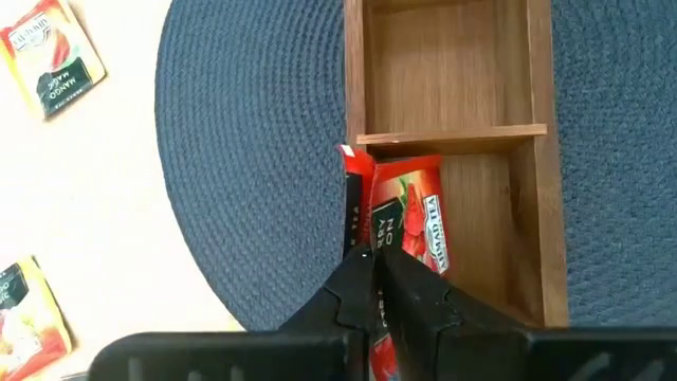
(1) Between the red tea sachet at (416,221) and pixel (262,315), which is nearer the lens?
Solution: the red tea sachet at (416,221)
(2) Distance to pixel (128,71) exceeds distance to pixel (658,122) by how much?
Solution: 71 mm
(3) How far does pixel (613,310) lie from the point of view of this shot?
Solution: 157 mm
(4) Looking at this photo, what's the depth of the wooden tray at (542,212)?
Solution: 127 mm
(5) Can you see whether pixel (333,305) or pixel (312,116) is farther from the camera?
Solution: pixel (312,116)
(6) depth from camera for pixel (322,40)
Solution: 195 mm
